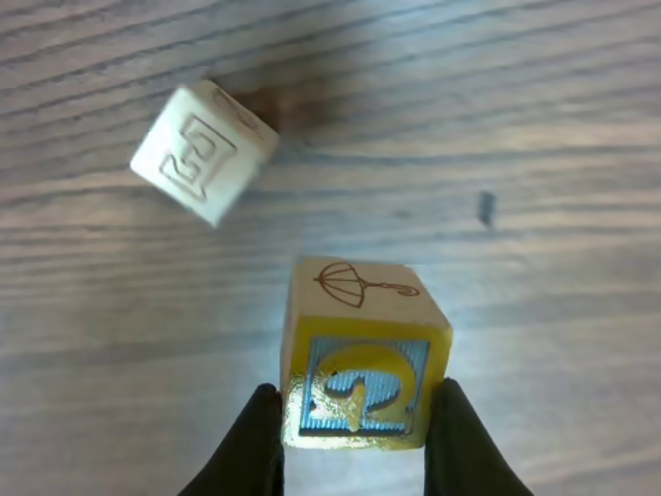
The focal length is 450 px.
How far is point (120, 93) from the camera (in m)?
0.15
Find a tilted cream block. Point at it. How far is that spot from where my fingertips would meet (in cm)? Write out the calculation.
Where the fingertips would meet: at (344, 407), depth ≈ 9.5 cm
Tilted cream block: at (203, 153), depth ≈ 12.6 cm
Ahead = object depth − fingertip depth = 12.6 − 9.5 = 3.1 cm
Right of the fingertips ≈ -4.0 cm
Down from the fingertips ≈ -6.1 cm
Straight-line distance = √(ahead² + right² + down²) = √(3.1² + (-4.0)² + (-6.1)²) = 7.9 cm
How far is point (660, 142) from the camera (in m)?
0.16
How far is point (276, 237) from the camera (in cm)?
17.0
